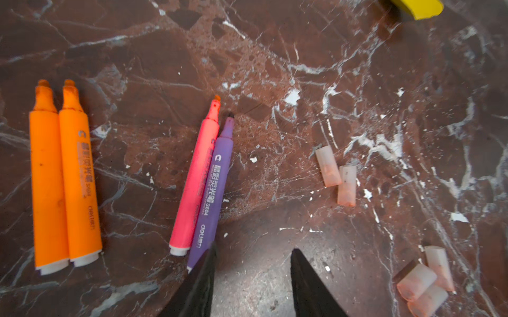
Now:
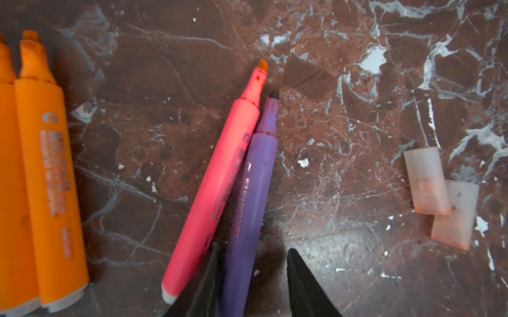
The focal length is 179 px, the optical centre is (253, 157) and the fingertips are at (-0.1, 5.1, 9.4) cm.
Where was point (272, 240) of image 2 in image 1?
[235, 211]
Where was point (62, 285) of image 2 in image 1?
[87, 245]
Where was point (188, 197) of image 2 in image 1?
[176, 185]
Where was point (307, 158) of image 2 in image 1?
[255, 157]
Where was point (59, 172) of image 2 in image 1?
[86, 169]
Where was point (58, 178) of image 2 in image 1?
[86, 173]
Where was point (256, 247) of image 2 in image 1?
[224, 216]
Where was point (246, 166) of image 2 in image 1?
[215, 160]
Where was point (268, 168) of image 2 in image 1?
[228, 159]
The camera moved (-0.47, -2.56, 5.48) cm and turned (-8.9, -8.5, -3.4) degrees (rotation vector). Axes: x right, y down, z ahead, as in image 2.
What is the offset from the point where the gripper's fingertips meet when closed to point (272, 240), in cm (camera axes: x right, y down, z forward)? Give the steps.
Match in image 1: (235, 211)
Lens distortion: small
Without the rotation = (235, 211) rotated by (8.9, 8.5, 3.4) degrees = (260, 181)
Parallax in y = 181 - 240 = -59 px
Pixels from centre = 181 - 157 = 24 px
Depth = (focal length · move down - pixels from centre · move ahead) / parallax = (179 · (-2.56) - 24 · 5.48) / (-59) = (-458.24 - 131.52) / (-59) = -589.76 / (-59) = 10.0 cm
Right of the camera ≈ 1.1 cm
Down from the camera ≈ 4.3 cm
Offset = (right, down, depth) - fingertips = (1.1, 4.3, 10.0) - (-0.1, 5.1, 9.4) = (1.2, -0.8, 0.6) cm
Between the fingers? maybe
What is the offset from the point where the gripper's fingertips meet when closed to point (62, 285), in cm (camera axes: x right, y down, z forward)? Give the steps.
Match in image 1: (87, 245)
Lens distortion: small
Without the rotation = (87, 245) rotated by (8.9, 8.5, 3.4) degrees = (134, 198)
Parallax in y = 198 - 285 = -87 px
Pixels from centre = 198 - 157 = 41 px
Depth = (focal length · move down - pixels from centre · move ahead) / parallax = (179 · (-2.56) - 41 · 5.48) / (-87) = (-458.24 - 224.68) / (-87) = -682.92 / (-87) = 7.8 cm
Right of the camera ≈ -8.3 cm
Down from the camera ≈ 5.3 cm
Offset = (right, down, depth) - fingertips = (-8.3, 5.3, 7.8) - (-0.1, 5.1, 9.4) = (-8.2, 0.2, -1.6) cm
Between the fingers? no
